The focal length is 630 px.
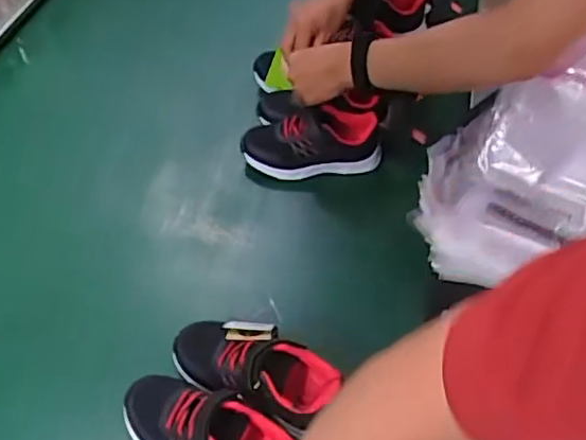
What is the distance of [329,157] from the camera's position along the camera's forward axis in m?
0.88

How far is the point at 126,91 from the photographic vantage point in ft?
4.39

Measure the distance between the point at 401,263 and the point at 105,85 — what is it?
771 mm

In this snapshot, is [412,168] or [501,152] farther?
[412,168]

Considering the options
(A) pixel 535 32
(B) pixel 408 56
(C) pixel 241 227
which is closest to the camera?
(A) pixel 535 32

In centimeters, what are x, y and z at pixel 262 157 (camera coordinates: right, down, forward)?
(-4.3, -8.8, 88.2)

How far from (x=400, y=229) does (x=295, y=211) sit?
5.66 inches

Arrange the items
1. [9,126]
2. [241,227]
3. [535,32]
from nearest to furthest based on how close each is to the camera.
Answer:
[535,32] → [241,227] → [9,126]

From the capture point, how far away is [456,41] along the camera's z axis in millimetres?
650

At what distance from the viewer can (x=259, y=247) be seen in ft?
2.71

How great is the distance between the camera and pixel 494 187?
69.2cm

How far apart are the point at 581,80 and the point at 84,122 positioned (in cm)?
86.5

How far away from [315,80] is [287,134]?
0.371 feet

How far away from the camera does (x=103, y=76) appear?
50.53 inches

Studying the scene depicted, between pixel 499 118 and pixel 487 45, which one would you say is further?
pixel 499 118

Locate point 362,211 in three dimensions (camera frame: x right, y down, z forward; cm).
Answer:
(9.6, -1.2, 87.0)

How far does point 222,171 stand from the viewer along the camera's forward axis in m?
0.96

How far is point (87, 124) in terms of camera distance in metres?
1.18

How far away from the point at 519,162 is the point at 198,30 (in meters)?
1.12

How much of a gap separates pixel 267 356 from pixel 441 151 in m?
0.30

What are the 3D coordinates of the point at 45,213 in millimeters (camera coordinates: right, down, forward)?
(-411, -11, 1026)

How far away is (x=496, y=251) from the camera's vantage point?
0.53 metres

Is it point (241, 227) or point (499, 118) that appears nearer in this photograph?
point (499, 118)
